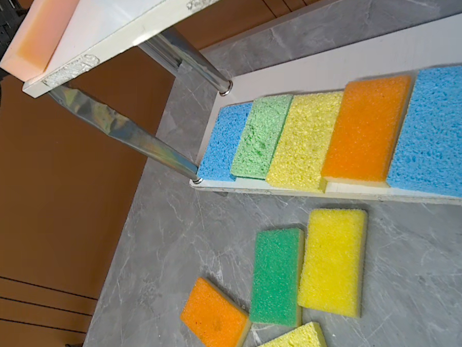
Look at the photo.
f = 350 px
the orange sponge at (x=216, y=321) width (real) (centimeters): 7.0
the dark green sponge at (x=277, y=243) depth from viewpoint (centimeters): 47.6
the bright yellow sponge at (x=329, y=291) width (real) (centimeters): 6.7
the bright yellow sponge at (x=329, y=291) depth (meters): 0.403
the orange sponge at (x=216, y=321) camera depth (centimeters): 49.8
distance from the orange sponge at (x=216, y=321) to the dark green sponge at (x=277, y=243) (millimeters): 138
